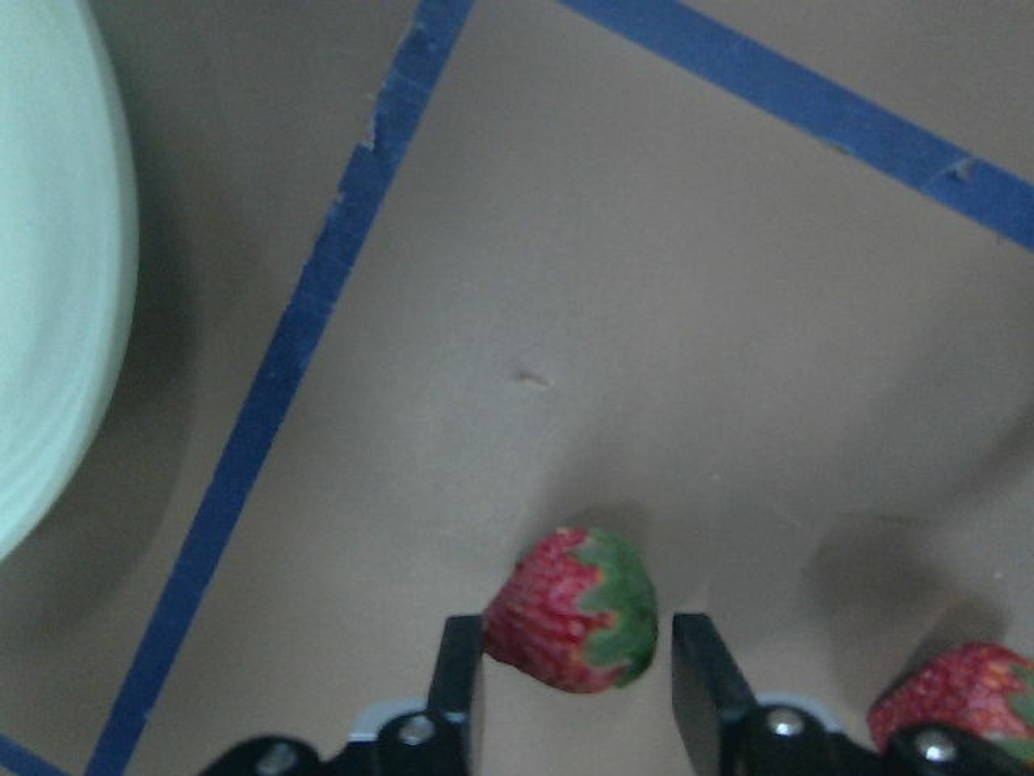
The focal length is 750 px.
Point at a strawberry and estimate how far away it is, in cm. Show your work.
Location: (572, 621)
Edge pixels: (544, 682), (616, 538)
Size in the image = sqrt((616 - 544)^2 + (682 - 538)^2) = 161 px
Real size: about 3.2 cm
Depth = focal length * real size / size in the image = 750 * 3.2 / 161 = 14.9 cm
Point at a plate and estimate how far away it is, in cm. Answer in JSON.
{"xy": [67, 181], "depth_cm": 15.2}
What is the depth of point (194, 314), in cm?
16.5
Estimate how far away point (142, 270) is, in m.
0.164
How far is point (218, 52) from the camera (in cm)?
15.2
